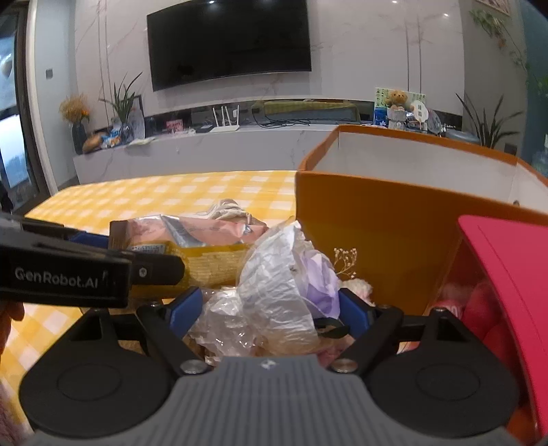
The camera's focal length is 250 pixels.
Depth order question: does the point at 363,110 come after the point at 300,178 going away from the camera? Yes
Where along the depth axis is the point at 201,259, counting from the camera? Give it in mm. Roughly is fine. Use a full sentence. Looking through the camera, the point at 201,259 is about 162 millimeters away.
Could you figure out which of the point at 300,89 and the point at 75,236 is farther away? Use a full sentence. In this photo, of the point at 300,89 and the point at 75,236, the more distant one is the point at 300,89.
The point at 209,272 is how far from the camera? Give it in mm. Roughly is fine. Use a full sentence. The point at 209,272 lies at roughly 163 millimeters from the camera.
